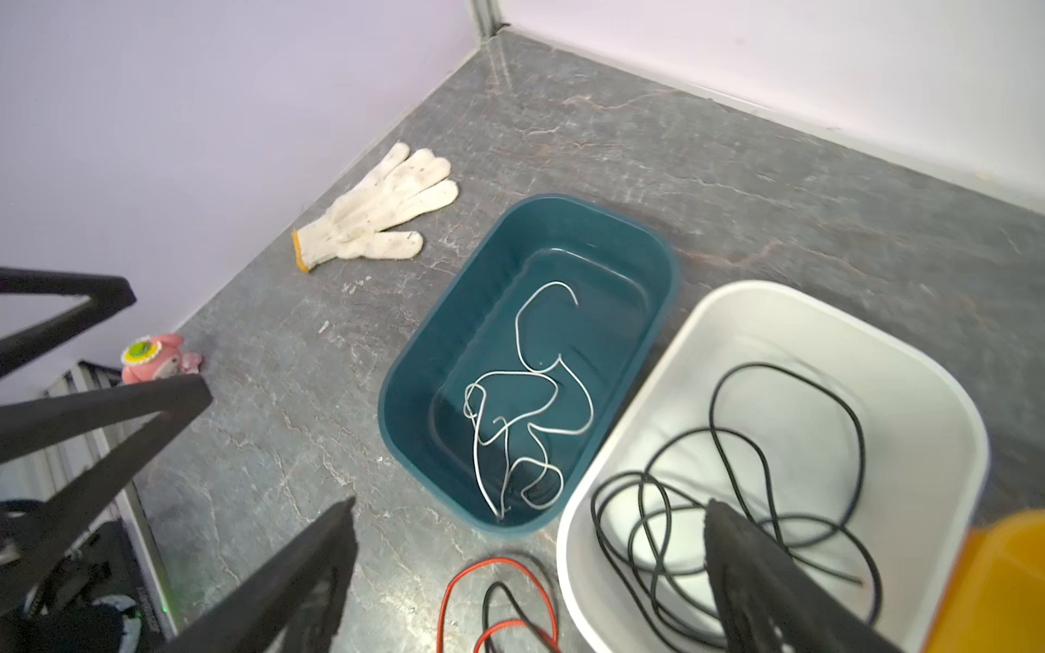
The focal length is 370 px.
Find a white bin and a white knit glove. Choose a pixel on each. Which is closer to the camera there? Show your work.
White bin: at (756, 320), depth ≈ 28.1 cm
White knit glove: at (404, 189), depth ≈ 46.0 cm
Comparison: 28.1 < 46.0
Closer: white bin
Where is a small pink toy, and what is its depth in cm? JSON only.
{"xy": [154, 359], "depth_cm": 37.2}
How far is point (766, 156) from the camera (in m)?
0.383
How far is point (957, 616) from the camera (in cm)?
17.5
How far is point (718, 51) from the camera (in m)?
0.421
